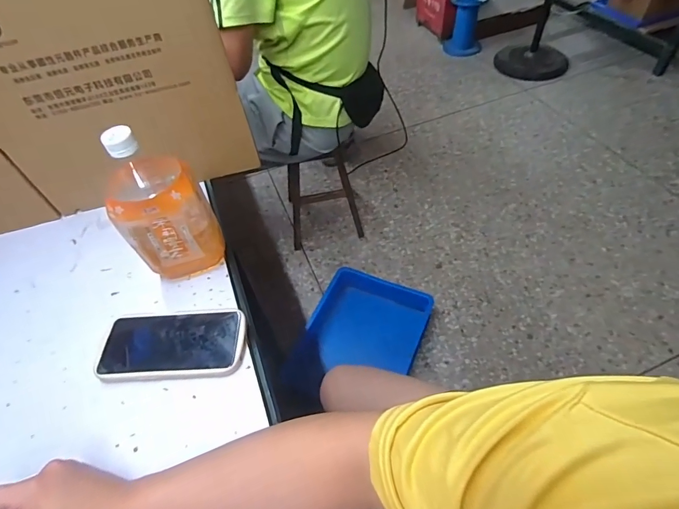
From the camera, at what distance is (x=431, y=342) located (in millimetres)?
1163

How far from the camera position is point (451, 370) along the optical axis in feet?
3.619

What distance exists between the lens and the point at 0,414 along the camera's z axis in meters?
0.405

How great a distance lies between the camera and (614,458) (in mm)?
153

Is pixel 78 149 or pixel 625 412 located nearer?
pixel 625 412

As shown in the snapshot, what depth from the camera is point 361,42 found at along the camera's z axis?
949mm

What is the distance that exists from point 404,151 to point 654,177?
939 mm

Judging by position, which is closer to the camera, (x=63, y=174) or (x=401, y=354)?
(x=63, y=174)

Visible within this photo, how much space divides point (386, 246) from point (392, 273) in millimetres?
120

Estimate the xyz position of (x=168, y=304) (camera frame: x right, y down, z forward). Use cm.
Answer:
(-21.3, 6.2, 48.1)

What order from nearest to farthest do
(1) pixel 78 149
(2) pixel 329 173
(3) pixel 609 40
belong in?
(1) pixel 78 149
(2) pixel 329 173
(3) pixel 609 40

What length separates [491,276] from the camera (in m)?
1.282

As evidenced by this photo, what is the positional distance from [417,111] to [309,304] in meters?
1.184

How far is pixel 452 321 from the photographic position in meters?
1.203

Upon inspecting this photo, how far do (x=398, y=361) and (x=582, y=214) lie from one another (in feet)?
2.972

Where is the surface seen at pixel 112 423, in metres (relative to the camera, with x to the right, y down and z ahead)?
(-0.232, 0.173, 0.394)

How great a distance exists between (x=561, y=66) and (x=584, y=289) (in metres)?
1.483

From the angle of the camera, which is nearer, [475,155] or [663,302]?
[663,302]

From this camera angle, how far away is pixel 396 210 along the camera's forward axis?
59.75 inches

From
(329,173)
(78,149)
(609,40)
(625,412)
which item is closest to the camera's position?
(625,412)

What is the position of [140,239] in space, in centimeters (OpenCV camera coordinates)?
(-23.0, -1.8, 44.4)

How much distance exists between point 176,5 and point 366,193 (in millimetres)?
1094

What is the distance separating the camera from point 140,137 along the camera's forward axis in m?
0.569
